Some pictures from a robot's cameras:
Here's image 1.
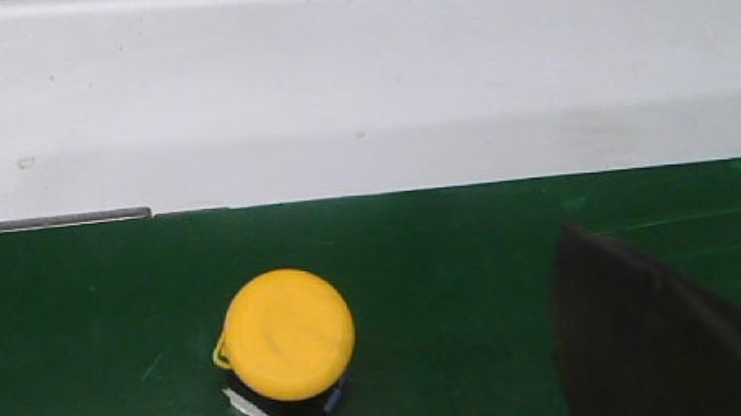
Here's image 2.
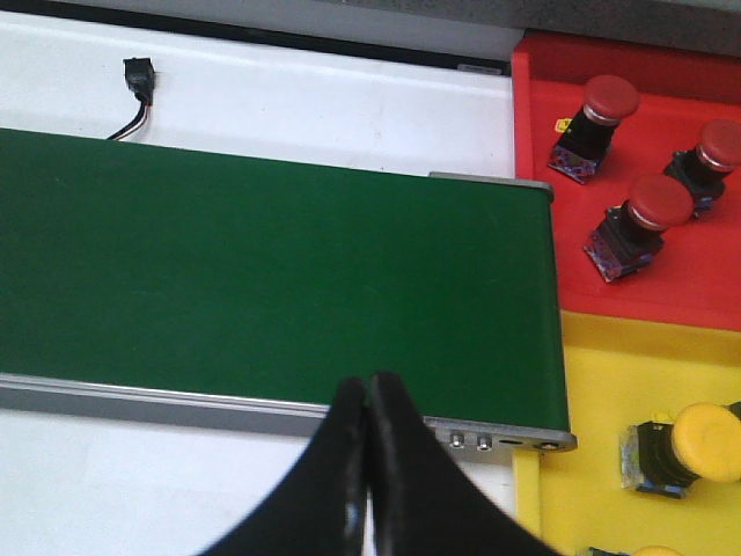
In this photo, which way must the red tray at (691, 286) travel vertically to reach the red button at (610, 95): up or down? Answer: Up
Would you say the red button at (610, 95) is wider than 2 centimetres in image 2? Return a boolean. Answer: True
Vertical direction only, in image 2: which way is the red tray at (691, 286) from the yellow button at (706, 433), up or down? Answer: Up
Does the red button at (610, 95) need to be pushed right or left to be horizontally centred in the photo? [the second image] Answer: Left
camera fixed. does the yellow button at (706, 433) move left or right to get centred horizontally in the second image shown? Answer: Left
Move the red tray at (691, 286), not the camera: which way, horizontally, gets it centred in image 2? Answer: Left
